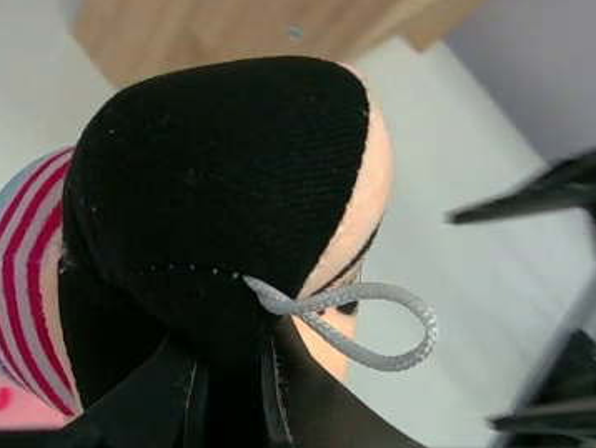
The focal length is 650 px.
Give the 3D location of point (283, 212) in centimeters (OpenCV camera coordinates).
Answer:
(-0.3, -0.2, 11.9)

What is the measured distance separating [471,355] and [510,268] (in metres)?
0.13

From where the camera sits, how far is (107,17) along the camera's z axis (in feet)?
1.77

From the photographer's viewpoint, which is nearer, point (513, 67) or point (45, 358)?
point (45, 358)

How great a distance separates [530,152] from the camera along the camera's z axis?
869 mm

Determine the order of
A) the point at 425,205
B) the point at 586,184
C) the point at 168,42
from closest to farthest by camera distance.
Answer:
the point at 586,184 < the point at 168,42 < the point at 425,205

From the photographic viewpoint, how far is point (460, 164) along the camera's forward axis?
790mm

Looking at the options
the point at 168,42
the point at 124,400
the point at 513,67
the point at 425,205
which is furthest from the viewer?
the point at 513,67

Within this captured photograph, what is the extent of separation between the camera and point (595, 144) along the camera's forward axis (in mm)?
863

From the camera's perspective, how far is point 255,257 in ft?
0.38

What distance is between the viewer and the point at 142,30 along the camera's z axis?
52.0 cm

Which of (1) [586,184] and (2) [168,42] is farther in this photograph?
(2) [168,42]

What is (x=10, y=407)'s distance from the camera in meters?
0.37

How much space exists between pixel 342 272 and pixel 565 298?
737 millimetres

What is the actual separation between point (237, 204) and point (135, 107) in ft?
0.10

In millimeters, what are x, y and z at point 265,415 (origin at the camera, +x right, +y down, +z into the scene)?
(-4, 25, 83)

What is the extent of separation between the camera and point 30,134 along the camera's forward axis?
1.737 ft

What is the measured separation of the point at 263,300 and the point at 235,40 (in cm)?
38.2

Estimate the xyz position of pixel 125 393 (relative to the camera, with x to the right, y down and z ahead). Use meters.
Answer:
(-0.024, 0.024, 0.089)

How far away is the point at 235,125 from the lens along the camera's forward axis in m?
0.13

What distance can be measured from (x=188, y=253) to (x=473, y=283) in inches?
25.53

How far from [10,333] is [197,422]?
0.330 ft
